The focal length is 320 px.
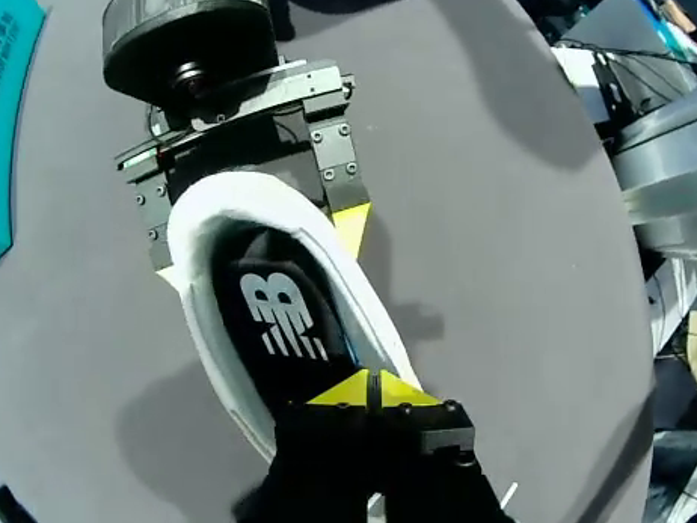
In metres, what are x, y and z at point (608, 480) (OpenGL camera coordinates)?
(0.318, -0.288, -0.229)

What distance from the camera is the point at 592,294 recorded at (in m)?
0.236

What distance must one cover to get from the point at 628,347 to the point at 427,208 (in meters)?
0.281

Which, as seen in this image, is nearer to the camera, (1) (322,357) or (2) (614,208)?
(1) (322,357)

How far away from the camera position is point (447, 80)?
9.12 inches

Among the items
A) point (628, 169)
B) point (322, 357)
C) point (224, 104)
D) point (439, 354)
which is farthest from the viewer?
point (628, 169)

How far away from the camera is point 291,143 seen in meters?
0.214

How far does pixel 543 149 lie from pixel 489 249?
0.117 meters

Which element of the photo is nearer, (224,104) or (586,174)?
(224,104)

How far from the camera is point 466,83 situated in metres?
0.234

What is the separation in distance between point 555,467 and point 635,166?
59.2cm

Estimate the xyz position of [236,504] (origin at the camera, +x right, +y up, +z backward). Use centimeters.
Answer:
(-9.7, -19.2, -18.9)

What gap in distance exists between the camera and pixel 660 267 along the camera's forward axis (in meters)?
0.510

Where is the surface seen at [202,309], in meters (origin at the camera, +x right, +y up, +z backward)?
(-0.062, -0.020, -0.124)

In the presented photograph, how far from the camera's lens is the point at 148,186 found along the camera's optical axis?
0.481 feet

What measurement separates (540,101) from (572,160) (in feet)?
0.220

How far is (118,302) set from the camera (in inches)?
7.54

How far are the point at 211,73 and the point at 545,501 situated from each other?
0.438 metres

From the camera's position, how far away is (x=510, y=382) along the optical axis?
0.725 ft

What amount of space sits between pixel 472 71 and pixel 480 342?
0.236 m

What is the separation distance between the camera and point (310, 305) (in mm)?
166

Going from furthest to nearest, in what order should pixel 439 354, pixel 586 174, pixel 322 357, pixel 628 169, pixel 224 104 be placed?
1. pixel 628 169
2. pixel 586 174
3. pixel 439 354
4. pixel 322 357
5. pixel 224 104

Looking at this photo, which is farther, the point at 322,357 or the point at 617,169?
the point at 617,169
